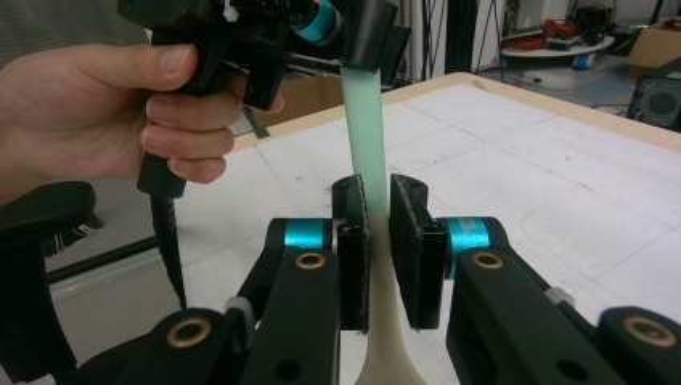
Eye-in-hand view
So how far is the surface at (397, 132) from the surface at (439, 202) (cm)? 17.3
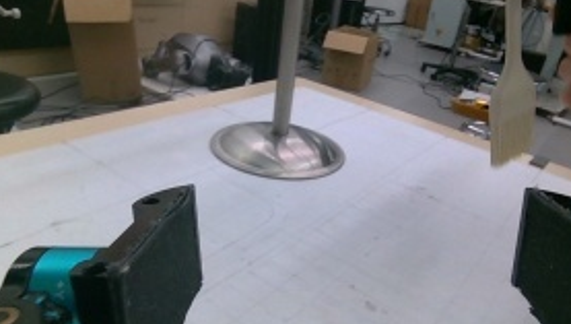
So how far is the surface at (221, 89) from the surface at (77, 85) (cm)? 74.3
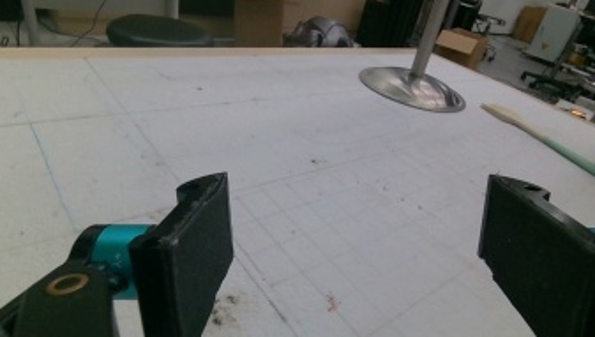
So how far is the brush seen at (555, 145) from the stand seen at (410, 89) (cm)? 18.4
